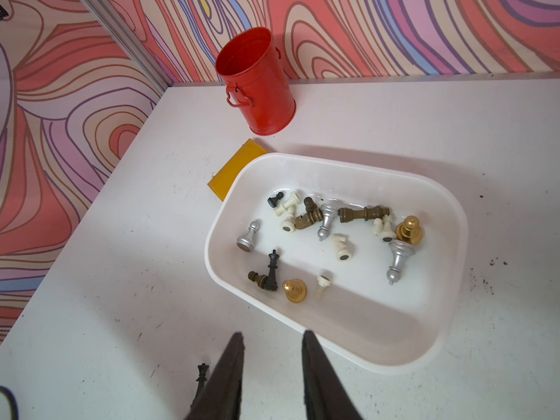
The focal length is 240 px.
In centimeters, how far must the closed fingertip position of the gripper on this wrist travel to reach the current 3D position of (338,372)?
19.0

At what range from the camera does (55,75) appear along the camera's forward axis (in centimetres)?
48.6

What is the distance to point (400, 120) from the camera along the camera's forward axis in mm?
341

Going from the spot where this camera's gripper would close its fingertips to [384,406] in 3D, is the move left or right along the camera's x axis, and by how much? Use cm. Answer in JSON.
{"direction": "right", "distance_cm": 9.8}

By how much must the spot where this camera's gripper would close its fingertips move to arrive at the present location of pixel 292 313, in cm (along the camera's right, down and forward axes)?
(1.6, 6.4, 18.4)

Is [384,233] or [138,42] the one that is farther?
[138,42]

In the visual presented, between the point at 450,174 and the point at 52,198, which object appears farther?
the point at 52,198

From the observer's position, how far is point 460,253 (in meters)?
0.19

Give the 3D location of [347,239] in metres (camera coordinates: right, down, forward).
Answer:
(0.083, 0.034, 0.293)

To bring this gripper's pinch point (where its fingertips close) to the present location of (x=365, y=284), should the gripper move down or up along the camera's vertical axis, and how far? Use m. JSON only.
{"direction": "down", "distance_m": 0.027}

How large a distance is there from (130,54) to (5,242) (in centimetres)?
48.7

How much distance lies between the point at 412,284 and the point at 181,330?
11.65 inches

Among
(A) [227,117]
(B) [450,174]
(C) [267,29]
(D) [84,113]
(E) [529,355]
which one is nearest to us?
(E) [529,355]

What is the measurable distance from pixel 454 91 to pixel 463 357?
309mm

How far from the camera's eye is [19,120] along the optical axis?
1.490 feet

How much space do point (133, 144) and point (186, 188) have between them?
0.865ft

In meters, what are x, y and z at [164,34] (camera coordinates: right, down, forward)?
(-0.268, -0.379, 0.535)

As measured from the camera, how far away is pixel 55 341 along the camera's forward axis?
39.9cm

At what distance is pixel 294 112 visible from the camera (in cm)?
42.4

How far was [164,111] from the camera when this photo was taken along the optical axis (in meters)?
0.60

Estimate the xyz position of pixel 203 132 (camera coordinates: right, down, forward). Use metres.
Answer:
(-0.166, -0.156, 0.501)

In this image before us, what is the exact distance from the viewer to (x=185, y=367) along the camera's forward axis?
29.8 cm

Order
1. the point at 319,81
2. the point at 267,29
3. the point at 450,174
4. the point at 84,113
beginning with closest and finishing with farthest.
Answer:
the point at 450,174 < the point at 267,29 < the point at 319,81 < the point at 84,113

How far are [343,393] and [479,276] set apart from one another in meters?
0.25

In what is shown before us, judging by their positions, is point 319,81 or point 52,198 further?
point 52,198

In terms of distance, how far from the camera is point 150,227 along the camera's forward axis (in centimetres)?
43.5

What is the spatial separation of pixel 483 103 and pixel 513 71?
0.07m
